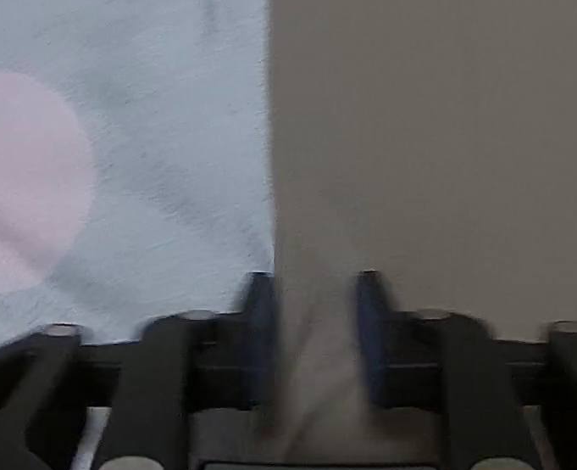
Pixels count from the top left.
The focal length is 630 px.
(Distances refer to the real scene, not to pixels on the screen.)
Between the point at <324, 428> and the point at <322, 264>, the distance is 1.6 inches.
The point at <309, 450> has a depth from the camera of 6.0 inches.
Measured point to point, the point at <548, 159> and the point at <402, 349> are 3.3 inches apart.
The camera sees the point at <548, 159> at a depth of 6.3 inches.
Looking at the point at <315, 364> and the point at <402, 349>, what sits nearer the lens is the point at <402, 349>.
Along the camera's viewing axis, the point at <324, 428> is 6.0 inches out.
